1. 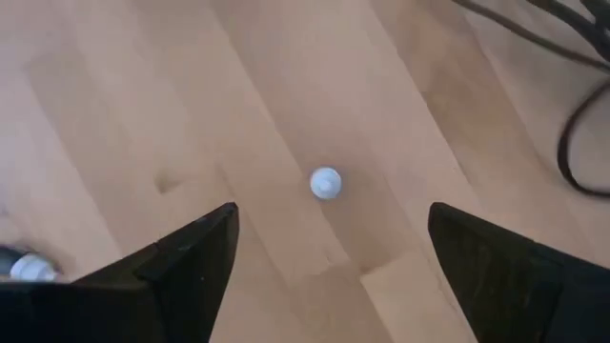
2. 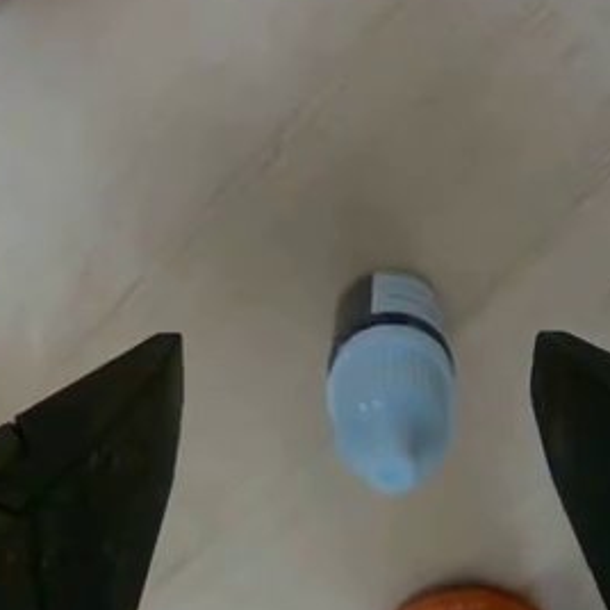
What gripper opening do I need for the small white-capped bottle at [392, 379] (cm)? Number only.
1.8

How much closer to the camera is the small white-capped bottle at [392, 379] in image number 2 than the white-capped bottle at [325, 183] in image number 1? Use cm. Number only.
7.5

